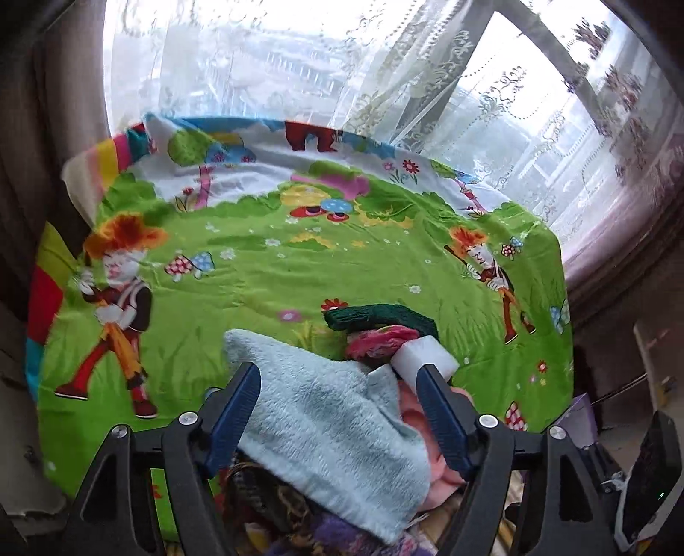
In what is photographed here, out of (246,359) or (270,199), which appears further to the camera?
(270,199)

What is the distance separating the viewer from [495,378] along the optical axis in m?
0.310

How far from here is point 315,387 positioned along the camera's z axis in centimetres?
16.3

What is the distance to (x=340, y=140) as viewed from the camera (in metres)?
0.488

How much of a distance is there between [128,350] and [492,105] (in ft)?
2.668

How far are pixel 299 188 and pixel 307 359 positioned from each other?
332 millimetres

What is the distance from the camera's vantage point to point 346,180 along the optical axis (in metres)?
0.461

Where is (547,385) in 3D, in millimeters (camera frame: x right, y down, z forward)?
(368, 158, 329)

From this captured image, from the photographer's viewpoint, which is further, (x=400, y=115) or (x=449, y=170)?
(x=449, y=170)

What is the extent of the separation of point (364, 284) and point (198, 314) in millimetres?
205

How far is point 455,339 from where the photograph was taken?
0.329 metres

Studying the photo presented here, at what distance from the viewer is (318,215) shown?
1.298 ft

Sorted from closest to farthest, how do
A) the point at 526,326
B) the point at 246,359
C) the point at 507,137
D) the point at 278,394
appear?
the point at 278,394 < the point at 246,359 < the point at 526,326 < the point at 507,137

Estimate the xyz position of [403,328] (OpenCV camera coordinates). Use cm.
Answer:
(5.8, 2.9, 22.2)

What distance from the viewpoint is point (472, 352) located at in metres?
0.325

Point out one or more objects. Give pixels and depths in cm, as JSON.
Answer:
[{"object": "blue towel", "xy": [325, 424], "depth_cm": 15.2}]

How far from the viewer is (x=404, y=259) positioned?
389mm

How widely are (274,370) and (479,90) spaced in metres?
0.672
